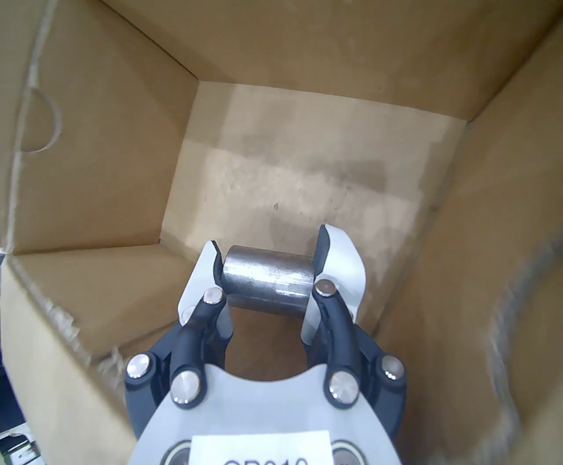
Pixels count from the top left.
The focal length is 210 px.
In this image, point x=320, y=206 is behind point x=327, y=338 by roughly 132 millimeters.
The distance of point x=320, y=206 from the metal cylinder at x=268, y=282 is about 117 millimeters.
Between the metal cylinder at x=268, y=282 and point x=279, y=177, the nearer to the camera turns out to be the metal cylinder at x=268, y=282.
The distance of point x=327, y=338 from point x=293, y=259 is about 50 millimeters.
Taking point x=238, y=271 as the reference, point x=158, y=82 is farther away by 110 millimeters.
The vector from point x=279, y=177 to point x=158, y=82 has a length of 171 millimeters.
Comparing point x=293, y=259 with point x=232, y=78, the nearer to the camera is point x=293, y=259.
The segment joining point x=232, y=78 and point x=238, y=271 has a length of 227 millimeters.
